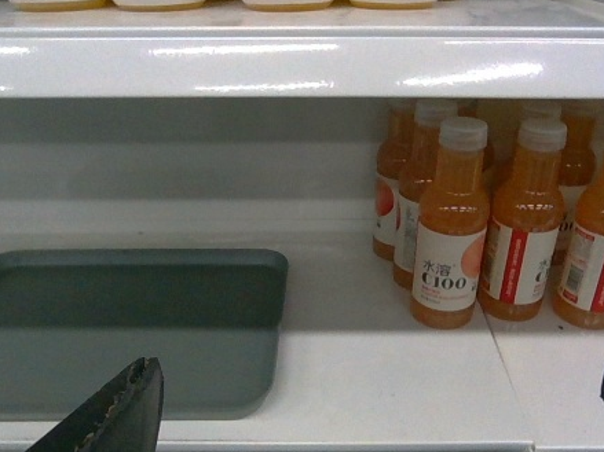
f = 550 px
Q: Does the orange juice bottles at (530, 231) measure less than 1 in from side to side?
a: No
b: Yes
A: a
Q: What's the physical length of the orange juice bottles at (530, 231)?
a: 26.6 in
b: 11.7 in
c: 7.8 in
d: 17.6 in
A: c
